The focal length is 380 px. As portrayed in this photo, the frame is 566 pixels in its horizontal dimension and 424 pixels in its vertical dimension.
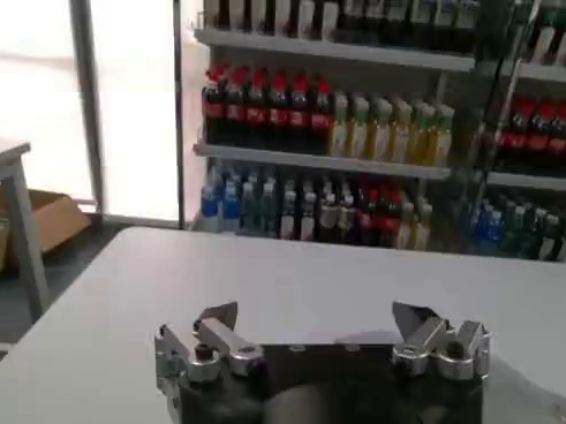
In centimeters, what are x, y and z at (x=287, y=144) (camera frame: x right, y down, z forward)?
(1.7, -23.2, 132.0)

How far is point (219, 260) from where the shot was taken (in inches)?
20.76

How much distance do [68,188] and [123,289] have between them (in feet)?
6.406

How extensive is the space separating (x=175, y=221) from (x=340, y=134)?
3.982 ft

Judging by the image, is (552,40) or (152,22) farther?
(152,22)

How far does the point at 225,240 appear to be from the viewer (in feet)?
1.912

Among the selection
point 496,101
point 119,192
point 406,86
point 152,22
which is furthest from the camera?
point 119,192

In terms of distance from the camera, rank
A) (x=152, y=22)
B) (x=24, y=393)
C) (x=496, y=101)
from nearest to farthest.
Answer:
(x=24, y=393)
(x=496, y=101)
(x=152, y=22)

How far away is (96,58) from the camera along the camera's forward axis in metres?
1.846

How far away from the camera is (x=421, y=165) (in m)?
1.310

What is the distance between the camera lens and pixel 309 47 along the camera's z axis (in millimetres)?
1194

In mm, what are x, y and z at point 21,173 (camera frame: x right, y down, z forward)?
(-665, -98, 984)

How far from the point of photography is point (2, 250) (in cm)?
164.9

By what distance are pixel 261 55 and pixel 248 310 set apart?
1303 mm

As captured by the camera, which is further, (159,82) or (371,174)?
(159,82)

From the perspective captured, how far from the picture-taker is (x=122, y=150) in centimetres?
201.7

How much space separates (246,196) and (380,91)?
28.48 inches

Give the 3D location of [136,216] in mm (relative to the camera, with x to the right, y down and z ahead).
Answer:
(-822, 23, 2163)

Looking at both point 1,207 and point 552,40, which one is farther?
point 1,207

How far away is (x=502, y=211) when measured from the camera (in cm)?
141.2

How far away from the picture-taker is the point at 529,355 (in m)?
0.404

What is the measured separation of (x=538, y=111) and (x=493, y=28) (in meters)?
0.371

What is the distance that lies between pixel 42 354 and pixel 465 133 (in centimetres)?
127.5
